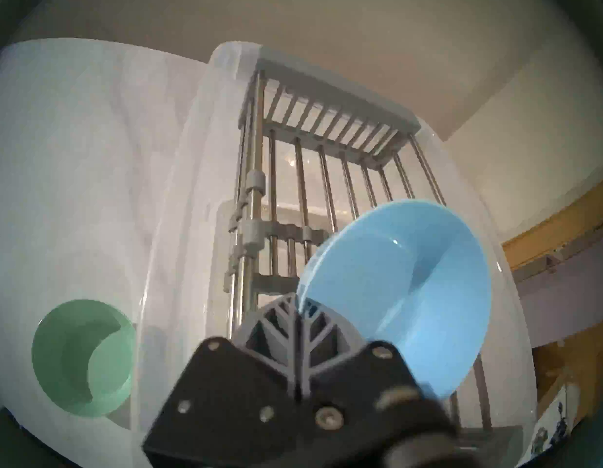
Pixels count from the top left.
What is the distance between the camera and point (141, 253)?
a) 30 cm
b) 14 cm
a
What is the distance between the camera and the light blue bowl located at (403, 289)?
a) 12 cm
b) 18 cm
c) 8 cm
b
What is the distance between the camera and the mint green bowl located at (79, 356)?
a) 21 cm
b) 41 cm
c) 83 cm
a
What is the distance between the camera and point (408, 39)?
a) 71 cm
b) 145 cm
a
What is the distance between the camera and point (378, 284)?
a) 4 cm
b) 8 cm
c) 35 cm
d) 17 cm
d
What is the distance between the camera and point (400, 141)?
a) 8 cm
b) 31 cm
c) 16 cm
b
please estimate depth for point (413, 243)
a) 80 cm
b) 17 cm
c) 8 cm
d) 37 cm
b
